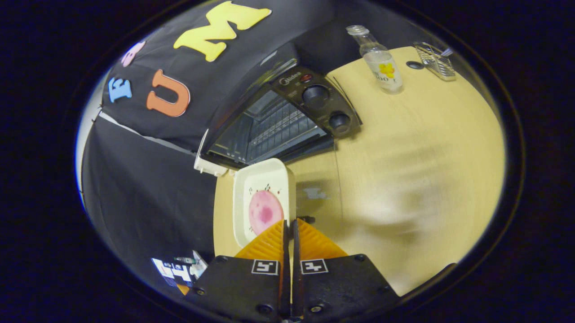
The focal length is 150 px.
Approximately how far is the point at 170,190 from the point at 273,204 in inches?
43.24

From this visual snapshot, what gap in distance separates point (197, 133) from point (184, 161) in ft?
0.889

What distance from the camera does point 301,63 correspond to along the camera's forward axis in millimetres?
128

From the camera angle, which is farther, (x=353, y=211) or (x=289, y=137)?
(x=289, y=137)

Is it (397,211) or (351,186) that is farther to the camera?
(351,186)

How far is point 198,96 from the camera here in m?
0.501

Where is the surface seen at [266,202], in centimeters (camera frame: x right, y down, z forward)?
(-2.9, 5.5, 17.6)

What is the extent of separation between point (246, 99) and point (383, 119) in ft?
0.827

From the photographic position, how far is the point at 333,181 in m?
0.271

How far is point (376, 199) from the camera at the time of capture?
0.654ft

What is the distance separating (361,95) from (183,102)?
2.458ft

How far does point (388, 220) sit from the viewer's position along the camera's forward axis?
0.171 metres

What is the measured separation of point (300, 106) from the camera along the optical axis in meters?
0.199

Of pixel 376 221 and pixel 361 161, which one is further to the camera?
pixel 361 161

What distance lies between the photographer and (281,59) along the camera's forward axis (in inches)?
6.30

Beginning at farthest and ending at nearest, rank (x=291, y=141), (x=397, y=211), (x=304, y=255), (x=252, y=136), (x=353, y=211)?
1. (x=252, y=136)
2. (x=291, y=141)
3. (x=353, y=211)
4. (x=397, y=211)
5. (x=304, y=255)

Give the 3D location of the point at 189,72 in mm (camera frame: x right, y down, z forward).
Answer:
(-412, -434, 368)

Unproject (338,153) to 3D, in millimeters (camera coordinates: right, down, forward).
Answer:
(101, -26, 284)

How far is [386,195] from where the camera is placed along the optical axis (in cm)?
19.0

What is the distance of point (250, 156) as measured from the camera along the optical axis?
0.423 metres

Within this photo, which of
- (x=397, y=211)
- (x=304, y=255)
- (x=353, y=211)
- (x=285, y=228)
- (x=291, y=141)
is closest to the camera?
(x=304, y=255)

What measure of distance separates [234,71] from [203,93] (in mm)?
191

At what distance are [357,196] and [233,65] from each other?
2.041 ft
